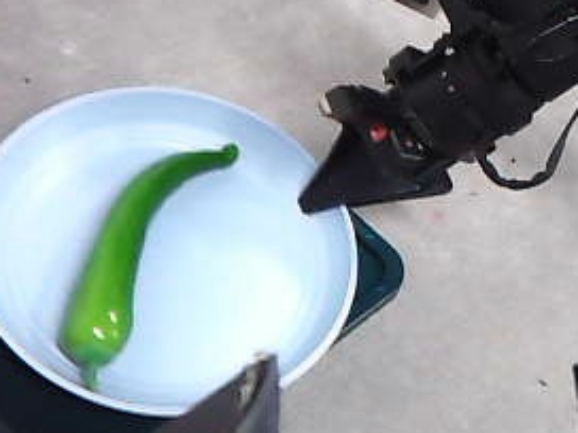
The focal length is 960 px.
For this image, determine the depth of the plate at [258, 276]. In millimetres, please. Just the number.
563

how far away is the pepper at [130, 251] from the camera in this shot
In millimetres, please. Just the number.
545

What distance separates the plate at [258, 276] from the pepper at [130, 251]? In millimetres, please. Just the number.
72

